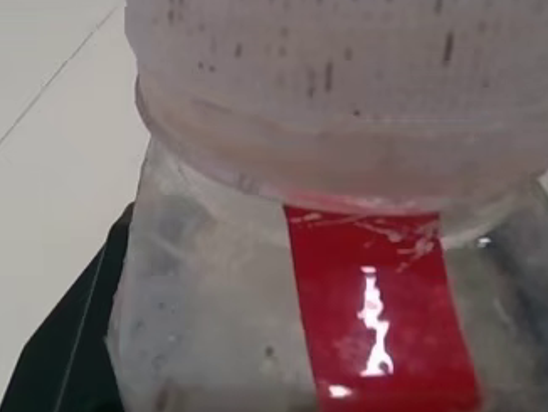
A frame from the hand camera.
> Looking at this photo, what's the depth of the spot at (34,364)?
6.6 centimeters
> How much distance separates the camera from the spot at (469,197)?
6.3 centimeters
> Estimate, in the real 3D scene, the distance from the spot at (469,197) to the spot at (34,364).
4.5 centimeters
> Could you check which is nearer to the camera, the spot at (46,71) or the spot at (26,399)?
the spot at (26,399)
> Please estimate how far the spot at (26,399) lies from the spot at (46,71).
41.8 centimeters
> How far does the camera sit from the spot at (15,404)?
6.3 centimeters
